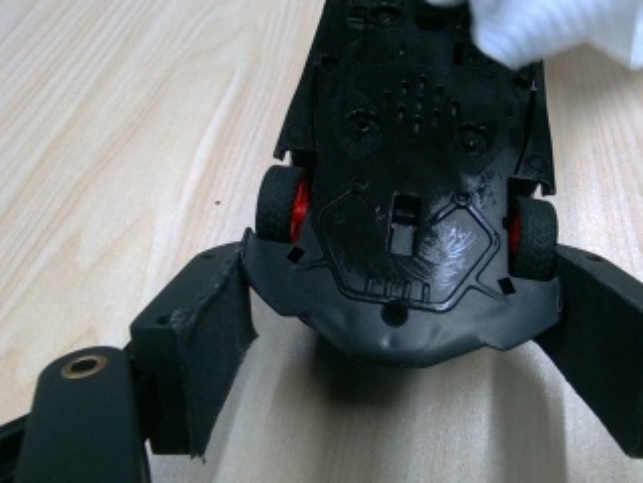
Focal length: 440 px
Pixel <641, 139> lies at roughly 5.3 in from the camera.
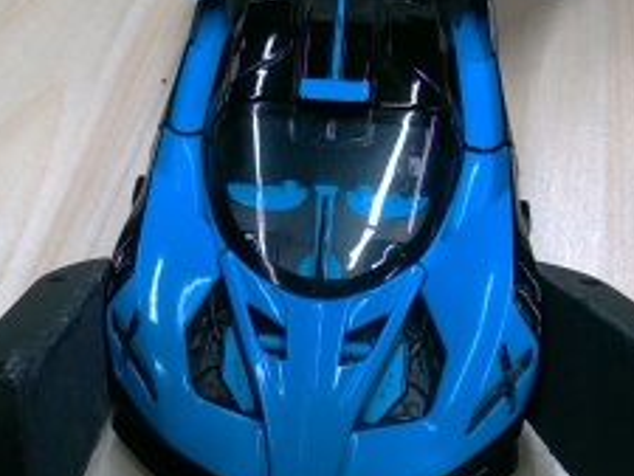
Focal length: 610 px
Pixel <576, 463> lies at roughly 3.2 in from the camera.
